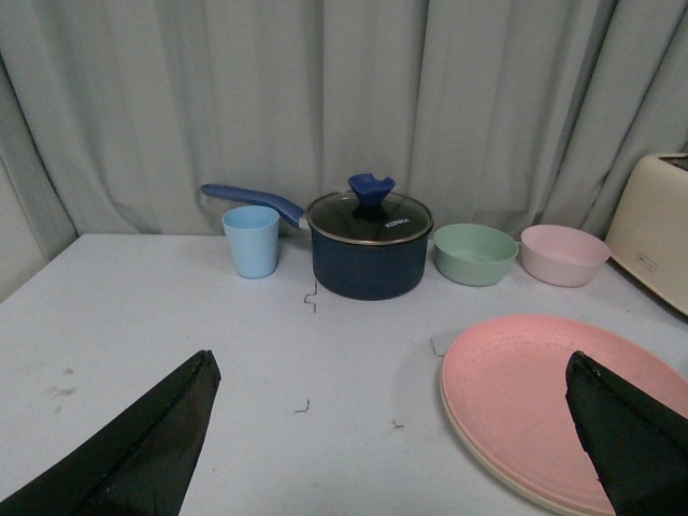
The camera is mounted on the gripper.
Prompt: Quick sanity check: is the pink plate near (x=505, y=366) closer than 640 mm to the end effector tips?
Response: Yes

